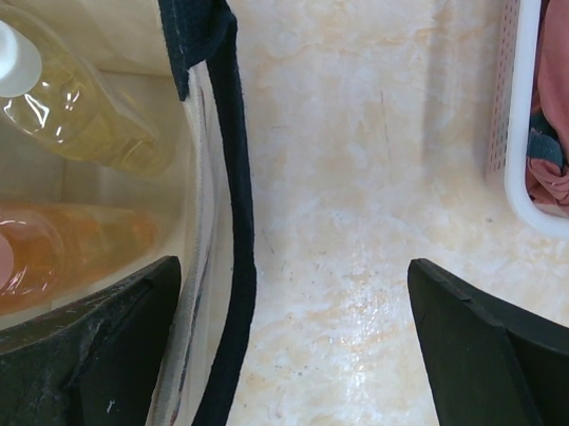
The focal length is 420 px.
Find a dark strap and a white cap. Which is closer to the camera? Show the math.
Dark strap: pixel (197, 19), depth ≈ 11.3 cm
White cap: pixel (3, 61), depth ≈ 17.3 cm
Compare the depths: 11.3 < 17.3
Closer to the camera: dark strap
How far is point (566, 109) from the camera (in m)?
0.28
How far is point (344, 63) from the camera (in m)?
0.37
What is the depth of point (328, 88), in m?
0.37
